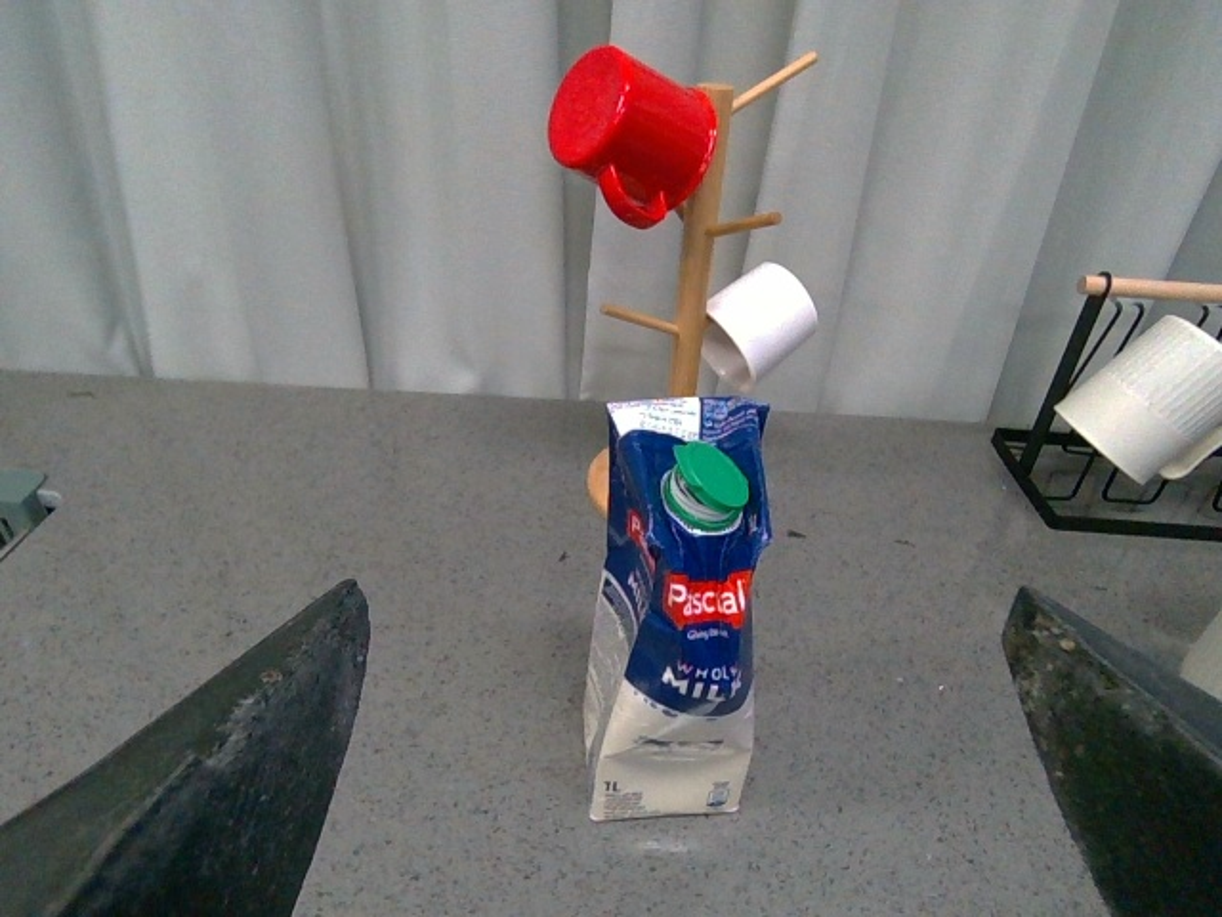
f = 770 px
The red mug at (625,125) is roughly 3.6 inches across.
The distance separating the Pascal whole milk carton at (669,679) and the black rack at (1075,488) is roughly 19.5 inches.
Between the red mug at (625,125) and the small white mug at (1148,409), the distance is 16.0 inches.
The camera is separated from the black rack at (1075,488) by 24.5 inches.
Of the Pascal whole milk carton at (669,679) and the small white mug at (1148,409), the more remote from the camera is the small white mug.
